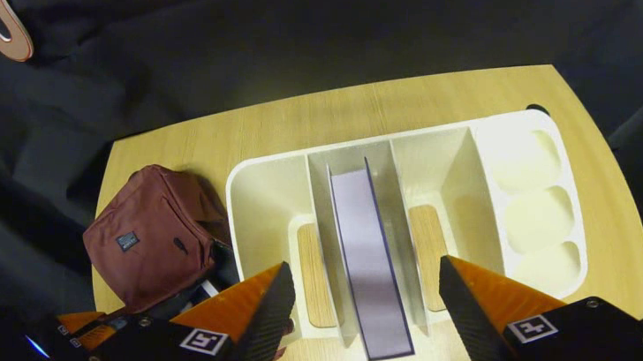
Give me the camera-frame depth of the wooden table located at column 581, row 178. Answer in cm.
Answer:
Roughly 31.5 cm.
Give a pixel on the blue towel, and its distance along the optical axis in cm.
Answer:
I can't answer that: there isn't a blue towel in the photo.
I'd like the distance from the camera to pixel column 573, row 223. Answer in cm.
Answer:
Roughly 19.5 cm.
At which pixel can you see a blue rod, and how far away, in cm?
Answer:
No blue rod in view, so I can't say.
